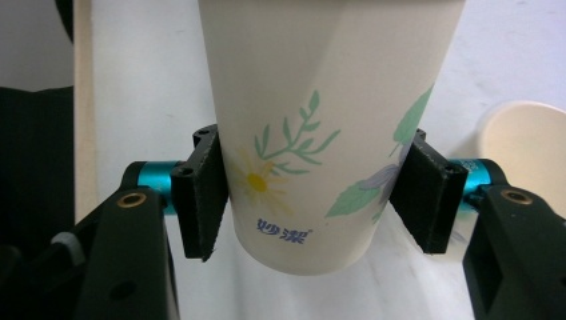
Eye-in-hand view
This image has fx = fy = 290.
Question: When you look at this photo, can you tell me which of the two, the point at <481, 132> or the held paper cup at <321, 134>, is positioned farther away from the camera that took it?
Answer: point at <481, 132>

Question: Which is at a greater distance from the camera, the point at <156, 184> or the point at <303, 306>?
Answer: point at <303, 306>

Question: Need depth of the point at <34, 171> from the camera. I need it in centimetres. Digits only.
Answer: 25.6

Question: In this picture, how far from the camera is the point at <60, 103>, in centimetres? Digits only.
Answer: 29.0

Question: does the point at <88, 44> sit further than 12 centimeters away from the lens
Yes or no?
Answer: Yes.

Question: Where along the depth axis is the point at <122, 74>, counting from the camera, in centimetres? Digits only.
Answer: 19.7

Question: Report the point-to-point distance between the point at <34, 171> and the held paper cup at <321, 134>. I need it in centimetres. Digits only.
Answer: 29.8

